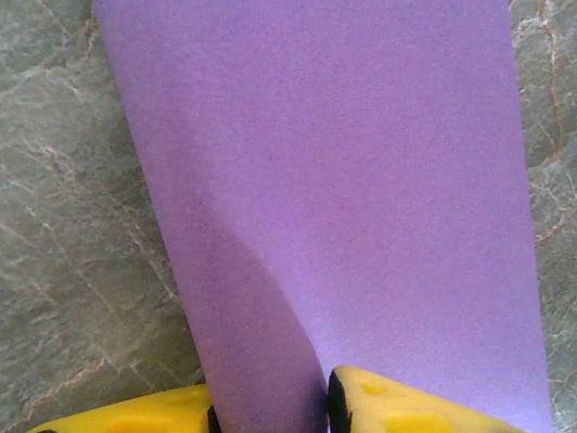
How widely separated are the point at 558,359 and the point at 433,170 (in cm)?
7.0

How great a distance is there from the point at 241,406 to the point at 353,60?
71 mm

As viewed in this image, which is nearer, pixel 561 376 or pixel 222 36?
pixel 222 36

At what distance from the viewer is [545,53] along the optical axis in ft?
0.356

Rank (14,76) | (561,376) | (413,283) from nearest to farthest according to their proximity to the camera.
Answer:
1. (14,76)
2. (413,283)
3. (561,376)

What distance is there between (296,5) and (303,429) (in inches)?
3.27

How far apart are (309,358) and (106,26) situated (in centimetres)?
7.4

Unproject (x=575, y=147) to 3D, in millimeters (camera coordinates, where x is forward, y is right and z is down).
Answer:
(115, 74, -18)

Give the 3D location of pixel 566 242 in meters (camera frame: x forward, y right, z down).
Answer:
(0.118, 0.074, 0.007)

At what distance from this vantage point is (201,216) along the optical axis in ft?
0.251

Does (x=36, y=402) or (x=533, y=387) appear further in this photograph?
(x=533, y=387)

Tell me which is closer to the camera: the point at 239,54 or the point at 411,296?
the point at 239,54

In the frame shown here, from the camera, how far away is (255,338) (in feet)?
0.265

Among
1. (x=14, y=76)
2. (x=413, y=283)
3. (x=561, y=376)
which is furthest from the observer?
(x=561, y=376)

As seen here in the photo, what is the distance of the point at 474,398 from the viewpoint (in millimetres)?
111

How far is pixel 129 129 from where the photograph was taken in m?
0.078

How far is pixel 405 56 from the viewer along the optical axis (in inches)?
3.66

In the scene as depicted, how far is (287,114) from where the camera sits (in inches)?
3.32

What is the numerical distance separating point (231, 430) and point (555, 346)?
0.095 metres

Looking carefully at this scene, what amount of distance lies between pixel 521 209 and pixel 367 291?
0.047m

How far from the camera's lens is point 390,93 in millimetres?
93

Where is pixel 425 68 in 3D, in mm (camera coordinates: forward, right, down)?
(95, 30, -32)

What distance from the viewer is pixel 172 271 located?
0.083 m
